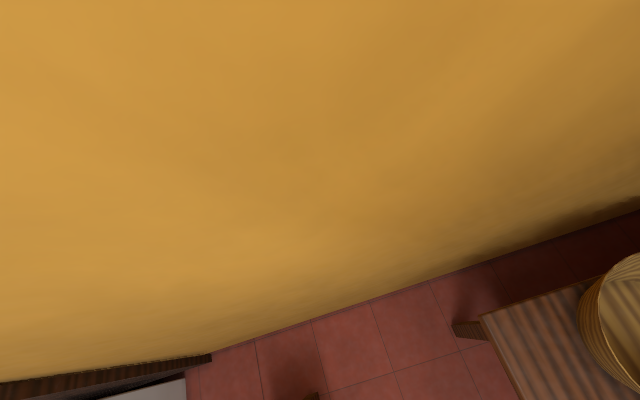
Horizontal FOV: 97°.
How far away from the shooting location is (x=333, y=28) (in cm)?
19.7

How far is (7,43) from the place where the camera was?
15.3 cm

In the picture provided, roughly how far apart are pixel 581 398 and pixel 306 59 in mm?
1357

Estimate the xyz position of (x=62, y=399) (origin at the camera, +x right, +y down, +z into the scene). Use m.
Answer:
(-1.174, 0.910, 1.287)

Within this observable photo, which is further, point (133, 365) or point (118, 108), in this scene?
point (133, 365)

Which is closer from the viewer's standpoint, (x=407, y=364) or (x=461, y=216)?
(x=461, y=216)

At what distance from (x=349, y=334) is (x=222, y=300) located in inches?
51.96

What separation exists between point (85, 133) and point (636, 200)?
2.140 m

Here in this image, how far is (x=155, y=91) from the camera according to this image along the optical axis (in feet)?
0.656

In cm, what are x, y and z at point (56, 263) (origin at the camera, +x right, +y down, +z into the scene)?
(-34.0, 8.2, 36.3)

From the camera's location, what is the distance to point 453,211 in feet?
2.196

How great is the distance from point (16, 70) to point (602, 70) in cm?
54.7

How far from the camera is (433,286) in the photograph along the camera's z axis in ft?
6.163

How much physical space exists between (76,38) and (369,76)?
0.199 metres

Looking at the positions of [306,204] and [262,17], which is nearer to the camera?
[262,17]

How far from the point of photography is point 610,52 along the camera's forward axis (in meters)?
0.310

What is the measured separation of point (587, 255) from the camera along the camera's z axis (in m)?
1.781

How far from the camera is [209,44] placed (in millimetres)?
183

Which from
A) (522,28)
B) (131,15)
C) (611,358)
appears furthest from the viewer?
(611,358)

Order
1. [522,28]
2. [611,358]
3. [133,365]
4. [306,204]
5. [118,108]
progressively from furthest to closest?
[133,365], [611,358], [306,204], [522,28], [118,108]

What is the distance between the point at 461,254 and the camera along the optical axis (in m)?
1.318

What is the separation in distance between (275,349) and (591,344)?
1.635 meters

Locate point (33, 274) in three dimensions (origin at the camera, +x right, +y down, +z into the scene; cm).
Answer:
(-37.7, 9.8, 37.1)
